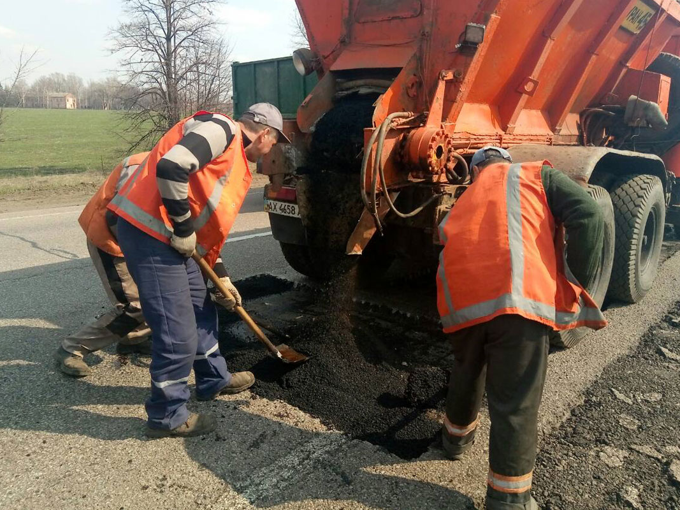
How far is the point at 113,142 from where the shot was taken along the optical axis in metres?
27.8

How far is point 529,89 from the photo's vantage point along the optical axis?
13.0ft

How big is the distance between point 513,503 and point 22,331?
3477mm

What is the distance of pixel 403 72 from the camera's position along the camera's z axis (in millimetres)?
3396

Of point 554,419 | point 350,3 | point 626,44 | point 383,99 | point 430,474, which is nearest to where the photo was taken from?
point 430,474

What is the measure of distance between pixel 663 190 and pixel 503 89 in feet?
7.68

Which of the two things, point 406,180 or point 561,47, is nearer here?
point 406,180

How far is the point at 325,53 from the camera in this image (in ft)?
13.9

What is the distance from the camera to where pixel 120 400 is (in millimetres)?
2874

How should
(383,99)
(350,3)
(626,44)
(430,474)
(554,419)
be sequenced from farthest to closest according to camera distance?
1. (626,44)
2. (350,3)
3. (383,99)
4. (554,419)
5. (430,474)

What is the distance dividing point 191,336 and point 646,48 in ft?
17.4

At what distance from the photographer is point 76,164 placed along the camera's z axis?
18.8 m

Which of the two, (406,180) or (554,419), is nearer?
(554,419)

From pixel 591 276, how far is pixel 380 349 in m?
1.61

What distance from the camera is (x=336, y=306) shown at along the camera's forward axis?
3.62 metres

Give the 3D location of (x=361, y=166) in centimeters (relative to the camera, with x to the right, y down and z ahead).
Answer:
(14, -58, 335)

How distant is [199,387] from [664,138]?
19.5ft

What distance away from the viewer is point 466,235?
7.02ft

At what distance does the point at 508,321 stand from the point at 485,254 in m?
0.28

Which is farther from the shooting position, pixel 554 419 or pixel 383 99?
pixel 383 99

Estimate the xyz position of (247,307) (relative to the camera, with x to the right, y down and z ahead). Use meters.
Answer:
(-0.78, 0.45, 4.34)

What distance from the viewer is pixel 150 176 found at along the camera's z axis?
2.49m

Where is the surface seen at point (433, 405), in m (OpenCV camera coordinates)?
(0.53, 0.85, 2.87)
